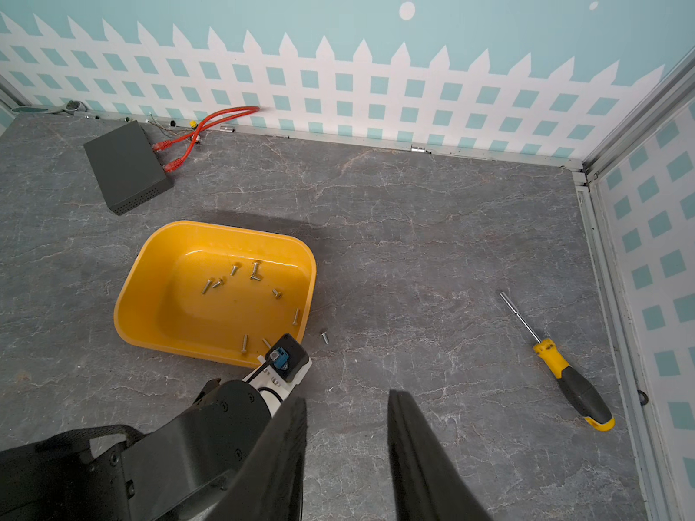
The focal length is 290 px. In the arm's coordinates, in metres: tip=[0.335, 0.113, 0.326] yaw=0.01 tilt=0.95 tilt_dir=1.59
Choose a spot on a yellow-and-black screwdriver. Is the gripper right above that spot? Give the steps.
Yellow-and-black screwdriver: pixel (580, 393)
Where the gripper would land: (348, 419)
Error right in the picture ≈ 0.284 m
Error up in the picture ≈ 0.029 m
Picture right, in the arm's axes = (cos(yaw), sin(yaw)) = (cos(0.01), sin(0.01)) = (1.000, 0.010)
Picture up, in the arm's axes = (-sin(yaw), cos(yaw)) = (-0.010, 1.000)
Move = error right * picture right + error up * picture up = 0.284 * (1.000, 0.010) + 0.029 * (-0.010, 1.000) = (0.284, 0.032) m
Target = tip + move = (0.335, 0.113) + (0.284, 0.032) = (0.619, 0.145) m
Length of the move = sqrt(0.284^2 + 0.032^2) = 0.286 m
Lined up (within 0.02 m)? 0.286 >= 0.02, so no
